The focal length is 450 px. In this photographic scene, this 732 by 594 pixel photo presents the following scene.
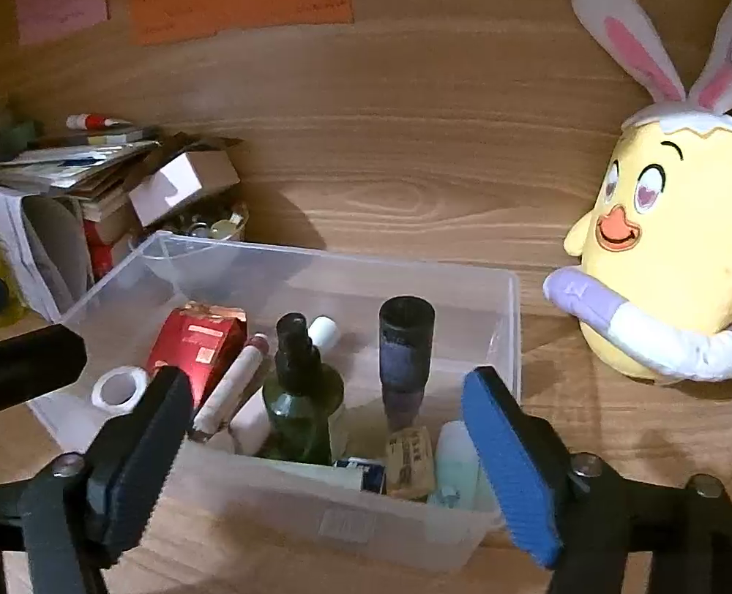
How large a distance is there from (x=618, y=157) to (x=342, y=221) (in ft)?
0.80

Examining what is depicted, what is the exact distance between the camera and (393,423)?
246 mm

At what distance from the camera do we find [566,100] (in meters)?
0.30

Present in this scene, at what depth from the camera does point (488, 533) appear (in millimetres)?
207

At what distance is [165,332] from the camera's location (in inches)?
11.78

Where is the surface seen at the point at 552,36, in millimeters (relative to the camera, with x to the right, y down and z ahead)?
(144, -188, 275)

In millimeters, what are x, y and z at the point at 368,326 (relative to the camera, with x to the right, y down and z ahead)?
(2, 20, 313)

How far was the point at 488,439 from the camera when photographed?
10.4 centimetres

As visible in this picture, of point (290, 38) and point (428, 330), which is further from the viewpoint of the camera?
point (290, 38)

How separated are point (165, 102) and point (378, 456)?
1.166 feet

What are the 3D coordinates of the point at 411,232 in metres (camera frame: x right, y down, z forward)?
(0.040, -0.057, 0.399)

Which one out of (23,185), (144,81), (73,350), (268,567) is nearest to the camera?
(73,350)

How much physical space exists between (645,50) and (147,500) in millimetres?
349

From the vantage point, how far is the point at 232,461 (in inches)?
6.52

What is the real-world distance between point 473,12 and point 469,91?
0.06 meters

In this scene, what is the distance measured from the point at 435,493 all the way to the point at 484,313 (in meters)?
0.12

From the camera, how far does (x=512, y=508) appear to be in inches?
3.34

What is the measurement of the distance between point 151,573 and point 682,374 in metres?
0.29

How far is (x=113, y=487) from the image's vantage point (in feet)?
0.22

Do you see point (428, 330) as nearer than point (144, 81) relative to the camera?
Yes

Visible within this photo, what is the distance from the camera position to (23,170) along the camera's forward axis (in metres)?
0.30

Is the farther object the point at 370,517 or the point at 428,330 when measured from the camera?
the point at 428,330

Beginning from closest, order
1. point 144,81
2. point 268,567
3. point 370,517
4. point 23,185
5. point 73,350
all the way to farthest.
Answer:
1. point 73,350
2. point 370,517
3. point 268,567
4. point 23,185
5. point 144,81
